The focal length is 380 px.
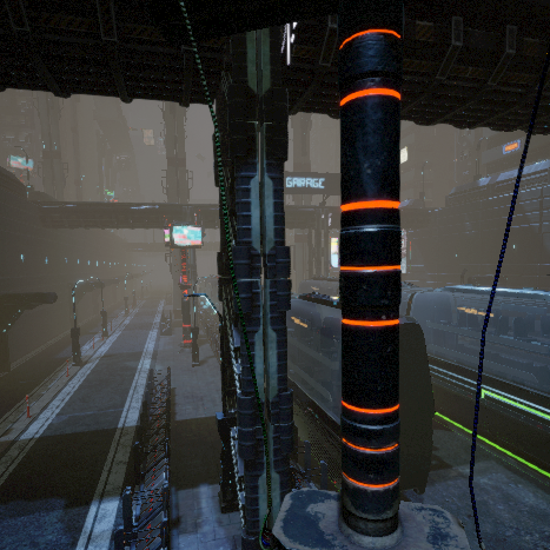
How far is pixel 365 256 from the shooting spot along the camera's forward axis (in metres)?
1.63

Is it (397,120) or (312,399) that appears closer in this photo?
(397,120)

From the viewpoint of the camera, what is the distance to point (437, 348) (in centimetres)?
1632

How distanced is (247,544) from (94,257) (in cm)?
5614

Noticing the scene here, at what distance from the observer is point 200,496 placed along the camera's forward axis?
10.0 m

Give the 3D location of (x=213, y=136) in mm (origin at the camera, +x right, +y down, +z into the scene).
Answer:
(-1566, -3514, 9839)

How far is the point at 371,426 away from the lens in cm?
165

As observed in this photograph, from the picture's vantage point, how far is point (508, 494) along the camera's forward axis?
11.7 meters

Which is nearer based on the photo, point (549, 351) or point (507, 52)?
point (507, 52)

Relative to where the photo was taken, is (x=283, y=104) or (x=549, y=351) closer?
(x=283, y=104)

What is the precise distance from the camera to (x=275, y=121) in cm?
747

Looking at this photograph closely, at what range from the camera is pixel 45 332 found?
108 ft

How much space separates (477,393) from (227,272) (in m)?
8.47

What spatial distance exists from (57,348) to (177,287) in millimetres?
16961

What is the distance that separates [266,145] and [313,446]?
31.0 feet

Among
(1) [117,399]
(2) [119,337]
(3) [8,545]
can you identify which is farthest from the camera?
(2) [119,337]

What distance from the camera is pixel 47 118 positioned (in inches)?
2021

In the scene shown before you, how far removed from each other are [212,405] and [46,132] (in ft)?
165

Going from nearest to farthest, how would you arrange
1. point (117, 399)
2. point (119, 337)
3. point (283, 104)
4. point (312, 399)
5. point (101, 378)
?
1. point (283, 104)
2. point (312, 399)
3. point (117, 399)
4. point (101, 378)
5. point (119, 337)

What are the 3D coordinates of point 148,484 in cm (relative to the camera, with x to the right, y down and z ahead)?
(-344, 574, 990)

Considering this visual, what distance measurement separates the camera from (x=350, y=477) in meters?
1.71

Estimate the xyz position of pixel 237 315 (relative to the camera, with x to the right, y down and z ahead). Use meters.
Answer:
(-0.84, 0.91, 8.32)

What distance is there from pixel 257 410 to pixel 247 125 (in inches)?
220
